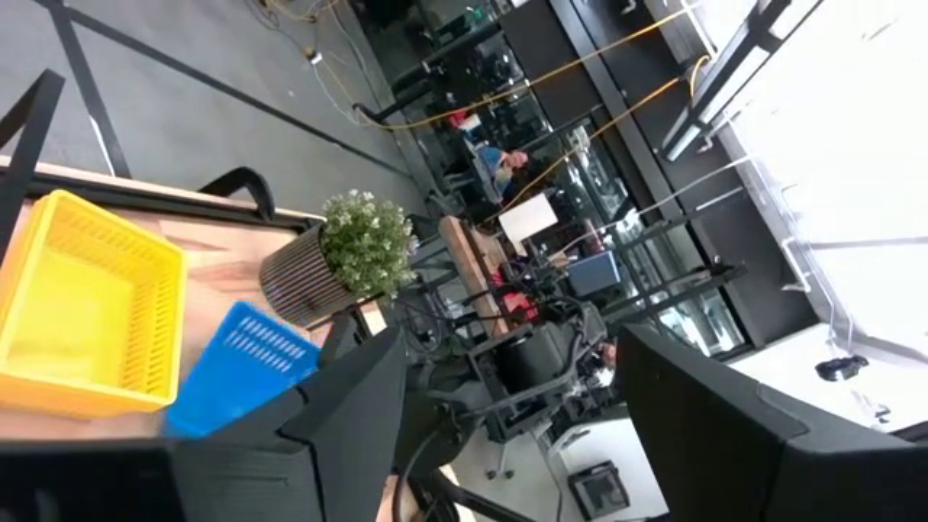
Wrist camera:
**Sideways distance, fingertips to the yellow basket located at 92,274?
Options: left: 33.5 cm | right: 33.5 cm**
left: 33.5 cm

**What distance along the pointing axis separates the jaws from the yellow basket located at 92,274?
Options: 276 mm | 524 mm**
276 mm

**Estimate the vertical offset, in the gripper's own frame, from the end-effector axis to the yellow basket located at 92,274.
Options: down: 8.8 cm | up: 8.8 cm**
down: 8.8 cm

